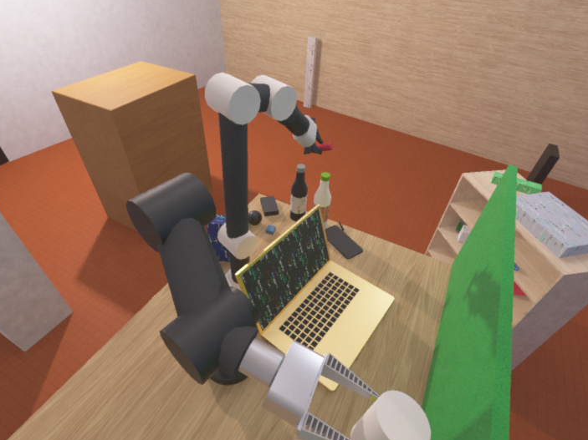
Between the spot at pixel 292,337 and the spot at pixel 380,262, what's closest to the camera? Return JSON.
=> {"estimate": "spot at pixel 292,337"}
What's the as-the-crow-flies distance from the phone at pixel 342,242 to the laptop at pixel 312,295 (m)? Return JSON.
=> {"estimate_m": 0.26}
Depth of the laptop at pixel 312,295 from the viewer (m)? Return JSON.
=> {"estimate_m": 1.00}
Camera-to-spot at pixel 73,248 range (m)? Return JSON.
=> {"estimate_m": 2.30}
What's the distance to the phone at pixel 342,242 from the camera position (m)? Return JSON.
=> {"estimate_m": 1.18}
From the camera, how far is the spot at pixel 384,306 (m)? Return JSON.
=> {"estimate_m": 0.98}
